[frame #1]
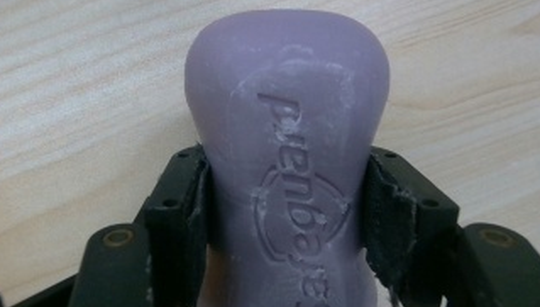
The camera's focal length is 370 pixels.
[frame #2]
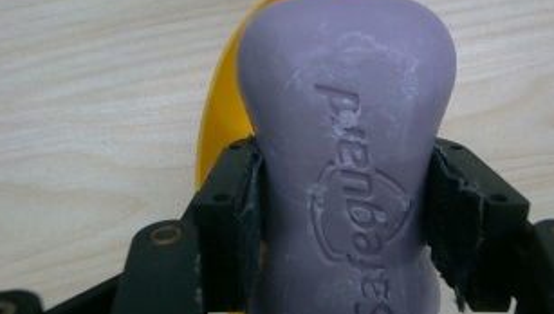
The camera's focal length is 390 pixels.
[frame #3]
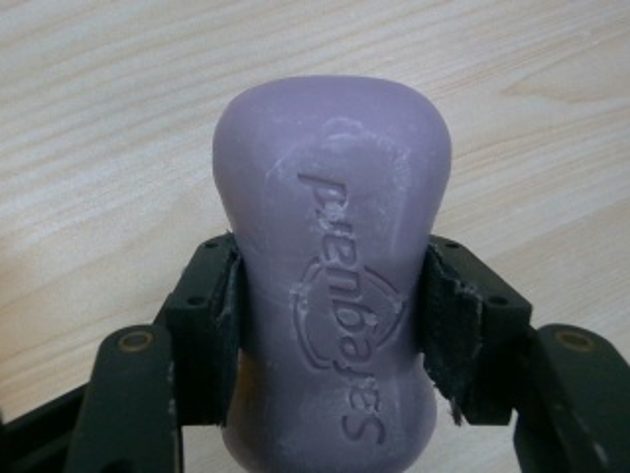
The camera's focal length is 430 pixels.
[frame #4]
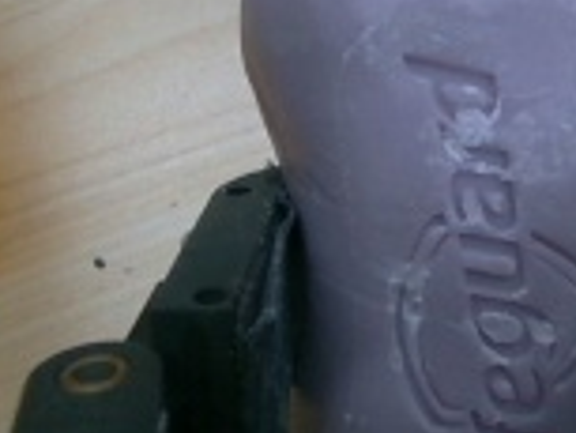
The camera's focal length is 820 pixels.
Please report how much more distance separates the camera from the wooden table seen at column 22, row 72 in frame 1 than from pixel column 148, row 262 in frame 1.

2.8 in

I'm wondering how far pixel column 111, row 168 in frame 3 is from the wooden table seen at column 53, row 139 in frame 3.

1.0 in

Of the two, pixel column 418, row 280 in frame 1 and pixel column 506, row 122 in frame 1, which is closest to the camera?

Pixel column 418, row 280 in frame 1

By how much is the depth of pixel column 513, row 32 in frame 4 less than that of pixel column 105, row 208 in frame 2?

4.0 in

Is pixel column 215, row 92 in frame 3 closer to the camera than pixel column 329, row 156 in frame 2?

No

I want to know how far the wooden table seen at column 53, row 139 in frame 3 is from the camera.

6.7 in

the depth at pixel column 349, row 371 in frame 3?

3.2 in

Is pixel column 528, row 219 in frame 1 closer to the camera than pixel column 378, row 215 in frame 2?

No

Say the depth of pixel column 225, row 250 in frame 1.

3.3 in

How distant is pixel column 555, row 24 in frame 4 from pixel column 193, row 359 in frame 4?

1.8 in

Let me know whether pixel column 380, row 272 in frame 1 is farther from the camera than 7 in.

No

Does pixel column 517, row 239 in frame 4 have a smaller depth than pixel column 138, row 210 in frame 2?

Yes

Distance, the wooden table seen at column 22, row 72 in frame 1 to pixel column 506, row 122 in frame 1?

8.0 in

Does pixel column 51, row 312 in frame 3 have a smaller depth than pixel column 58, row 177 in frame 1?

No

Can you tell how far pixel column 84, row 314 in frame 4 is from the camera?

7.8 in

